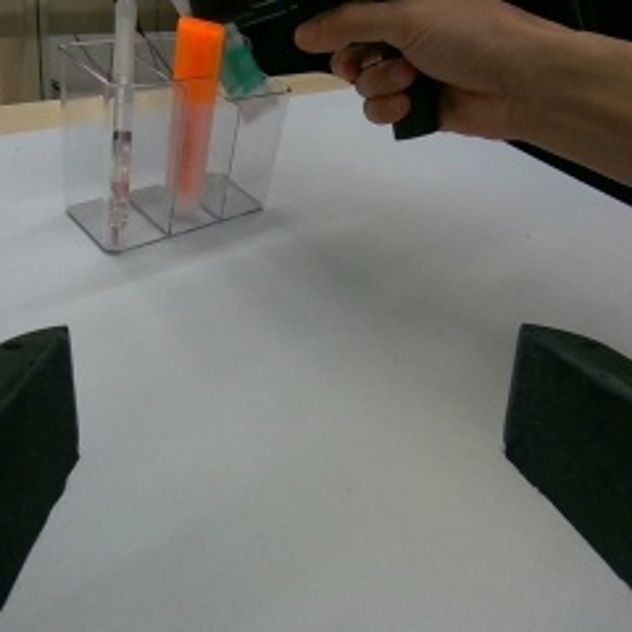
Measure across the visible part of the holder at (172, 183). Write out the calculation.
Physical size ≈ 13.1 cm
Edge pixels: (65, 147), (278, 140)
Apparent size = √((278 - 65)² + (147 - 140)²) = 213 px
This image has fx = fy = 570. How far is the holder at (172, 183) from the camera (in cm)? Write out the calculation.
Depth = focal length × physical size / apparent size = 570 × 13.1 / 213 = 35.1 cm
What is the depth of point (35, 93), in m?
1.725
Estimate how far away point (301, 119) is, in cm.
55.0
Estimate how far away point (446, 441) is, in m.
0.275
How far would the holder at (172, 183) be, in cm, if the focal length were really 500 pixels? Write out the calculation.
Depth = focal length × physical size / apparent size = 500 × 13.1 / 213 = 30.8 cm
